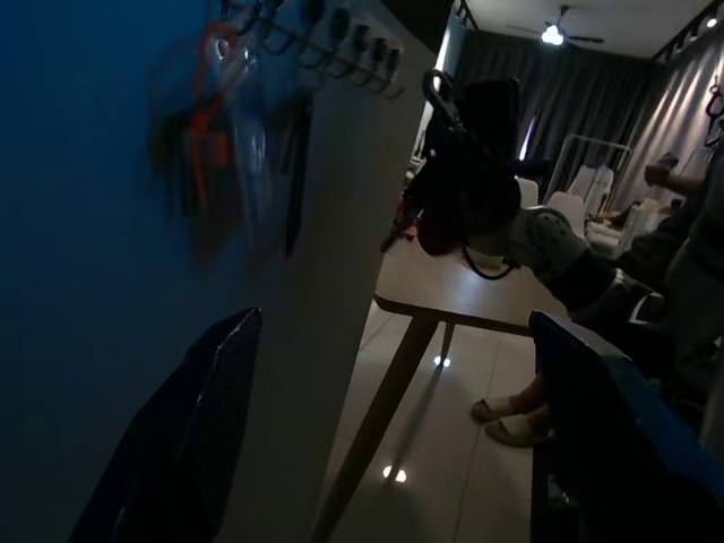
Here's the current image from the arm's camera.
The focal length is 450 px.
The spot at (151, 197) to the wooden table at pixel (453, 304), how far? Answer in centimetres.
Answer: 56.4
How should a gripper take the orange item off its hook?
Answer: Grip it gently, lift it up until it clears the hook, then pull it away from the panel.
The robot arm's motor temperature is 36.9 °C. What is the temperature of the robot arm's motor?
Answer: 36.9 °C
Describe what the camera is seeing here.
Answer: This is a dim indoor room seen between two dark gripper fingers, with a panel on the left that has a row of hooks and a few things hanging from it. Beyond it are a table, a robot arm and a person standing at the right in sandals. Dark curtains and a lit ceiling fan are at the back, and the floor is shiny tile.
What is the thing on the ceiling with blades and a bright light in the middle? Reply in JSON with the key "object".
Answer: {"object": "ceiling fan"}
